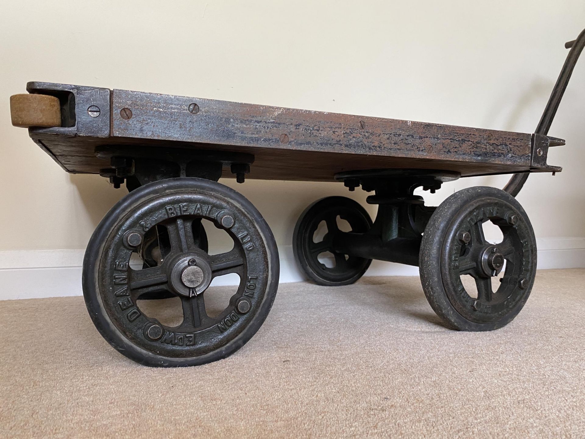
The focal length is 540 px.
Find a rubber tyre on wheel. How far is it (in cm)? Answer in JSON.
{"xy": [126, 288], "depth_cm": 60.9}
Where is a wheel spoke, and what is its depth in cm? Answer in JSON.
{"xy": [147, 281], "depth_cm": 62.6}
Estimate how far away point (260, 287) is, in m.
0.661
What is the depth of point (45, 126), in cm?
56.2
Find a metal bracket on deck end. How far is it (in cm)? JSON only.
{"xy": [76, 109], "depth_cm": 55.9}
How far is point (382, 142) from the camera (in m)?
0.682
